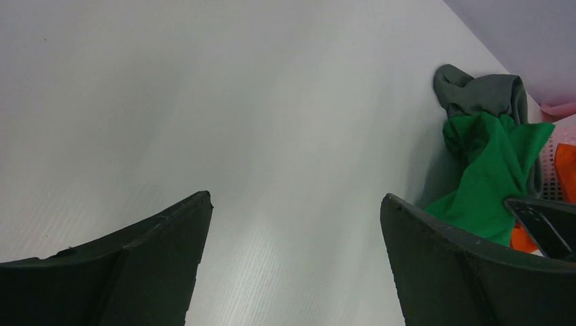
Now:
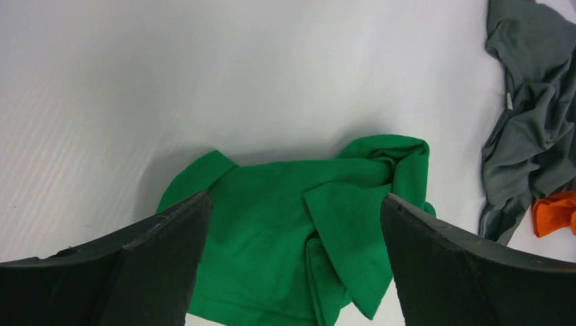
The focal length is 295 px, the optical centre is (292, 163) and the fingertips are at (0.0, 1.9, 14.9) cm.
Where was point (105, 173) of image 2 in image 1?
[120, 208]
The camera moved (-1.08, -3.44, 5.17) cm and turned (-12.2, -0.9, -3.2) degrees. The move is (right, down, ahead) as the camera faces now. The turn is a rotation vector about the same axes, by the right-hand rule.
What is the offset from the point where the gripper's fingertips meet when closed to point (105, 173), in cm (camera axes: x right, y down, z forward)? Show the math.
Match in image 1: (120, 208)
Lens distortion: small
With the camera's turn undone = (120, 208) rotated by (12.2, 0.9, 3.2) degrees = (127, 135)
Disparity in y = 135 − 173 = -38 px
Pixels from centre = 135 − 163 = -28 px
Depth = (focal length × move down − pixels from centre × move ahead) ÷ disparity = (295 × (-3.44) − (-28) × 5.17) ÷ (-38) = (-1014.8 − (-144.76)) ÷ (-38) = -870.04 ÷ (-38) = 22.9 cm
Right of the camera ≈ -14.8 cm
Down from the camera ≈ 0.8 cm
Offset = (right, down, depth) − fingertips = (-14.8, 0.8, 22.9) − (0.0, 1.9, 14.9) = (-14.8, -1.1, 8.0) cm
Between the fingers? no
